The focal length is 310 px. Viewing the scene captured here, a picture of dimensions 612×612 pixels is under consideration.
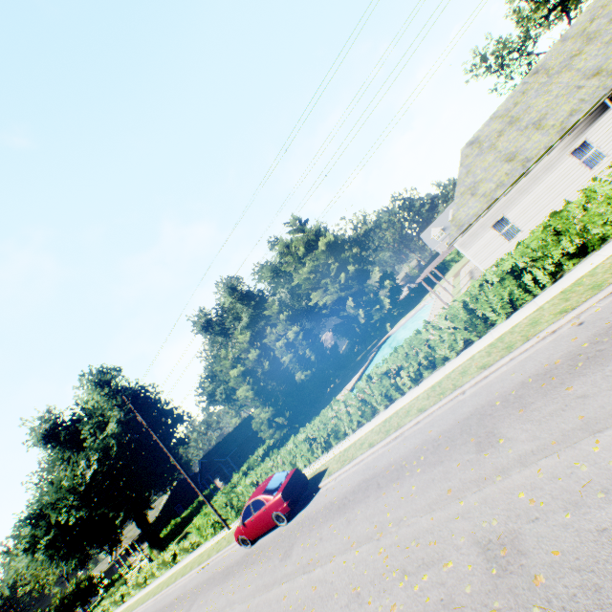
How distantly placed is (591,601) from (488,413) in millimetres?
4680

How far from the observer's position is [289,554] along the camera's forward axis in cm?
1022

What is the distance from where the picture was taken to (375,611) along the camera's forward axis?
5430 millimetres

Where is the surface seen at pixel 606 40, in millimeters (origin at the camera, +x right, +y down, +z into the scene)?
(16385, -14458, 16672)

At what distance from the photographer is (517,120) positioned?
19.6 m

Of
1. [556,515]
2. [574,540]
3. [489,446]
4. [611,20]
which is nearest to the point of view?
[574,540]

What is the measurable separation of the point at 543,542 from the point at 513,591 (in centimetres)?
74

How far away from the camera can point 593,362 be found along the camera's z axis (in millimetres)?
6156

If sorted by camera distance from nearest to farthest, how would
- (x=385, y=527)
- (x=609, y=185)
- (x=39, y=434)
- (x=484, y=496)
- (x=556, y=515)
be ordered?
(x=556, y=515) → (x=484, y=496) → (x=385, y=527) → (x=609, y=185) → (x=39, y=434)

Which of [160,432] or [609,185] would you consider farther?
[160,432]

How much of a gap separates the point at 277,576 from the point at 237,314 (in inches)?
1789

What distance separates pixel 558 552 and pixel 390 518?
4.13m

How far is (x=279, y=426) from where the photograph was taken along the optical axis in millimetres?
32531

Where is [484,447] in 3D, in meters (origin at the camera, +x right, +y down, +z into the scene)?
(3.92, 3.10, 6.72)

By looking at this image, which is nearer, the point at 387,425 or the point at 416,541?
the point at 416,541

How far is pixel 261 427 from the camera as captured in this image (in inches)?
1236

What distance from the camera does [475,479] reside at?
611 cm

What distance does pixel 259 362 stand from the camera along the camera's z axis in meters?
38.3

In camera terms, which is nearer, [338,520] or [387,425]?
[338,520]

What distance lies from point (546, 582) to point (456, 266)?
47118 mm

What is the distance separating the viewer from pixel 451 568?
16.1ft

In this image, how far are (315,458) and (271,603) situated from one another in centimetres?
855

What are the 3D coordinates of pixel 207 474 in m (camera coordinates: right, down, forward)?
(-13.59, 23.41, 42.44)
